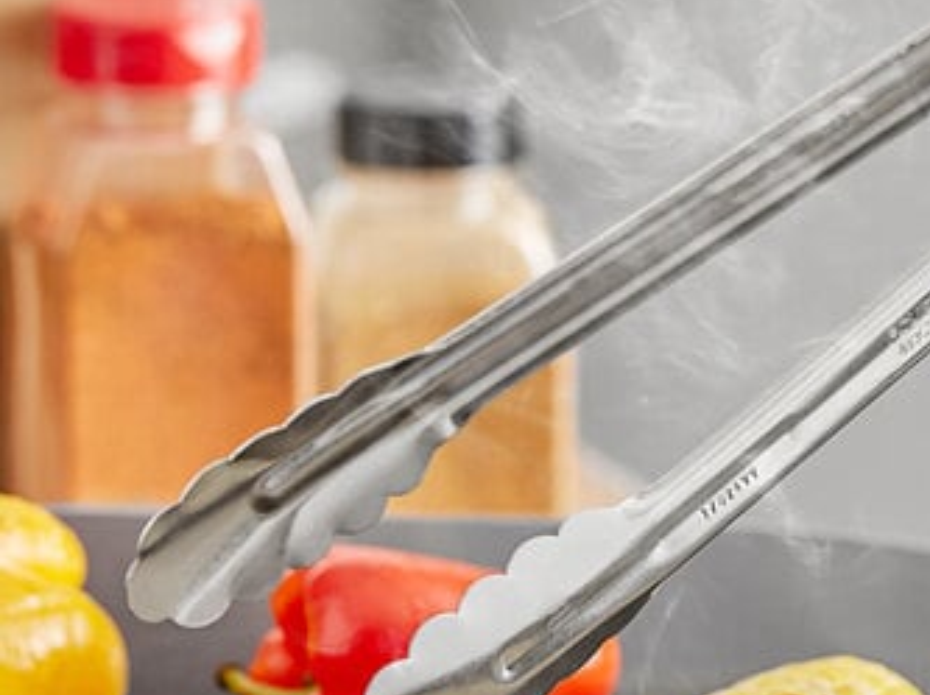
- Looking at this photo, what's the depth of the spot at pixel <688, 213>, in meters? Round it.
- ~1.25 m
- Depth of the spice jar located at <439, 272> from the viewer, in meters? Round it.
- ~1.54 m
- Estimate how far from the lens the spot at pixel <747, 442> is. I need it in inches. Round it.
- ~46 in
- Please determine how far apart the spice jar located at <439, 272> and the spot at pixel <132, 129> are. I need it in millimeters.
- ~103 mm
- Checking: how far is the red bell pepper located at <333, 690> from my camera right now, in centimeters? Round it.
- ~137 cm
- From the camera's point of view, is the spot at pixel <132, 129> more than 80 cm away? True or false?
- True
